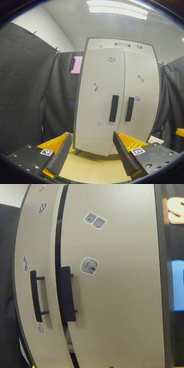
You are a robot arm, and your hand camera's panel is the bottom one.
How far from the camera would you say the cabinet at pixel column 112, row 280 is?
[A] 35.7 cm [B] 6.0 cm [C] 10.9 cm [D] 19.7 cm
A
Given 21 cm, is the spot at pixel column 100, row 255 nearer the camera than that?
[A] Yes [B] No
B
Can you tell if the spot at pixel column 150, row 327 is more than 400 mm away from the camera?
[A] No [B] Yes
A
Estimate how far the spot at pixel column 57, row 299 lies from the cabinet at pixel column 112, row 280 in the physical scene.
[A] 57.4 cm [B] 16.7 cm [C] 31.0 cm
B
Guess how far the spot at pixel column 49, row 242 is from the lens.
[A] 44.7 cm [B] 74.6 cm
A
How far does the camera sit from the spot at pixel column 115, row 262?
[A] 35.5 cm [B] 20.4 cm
A
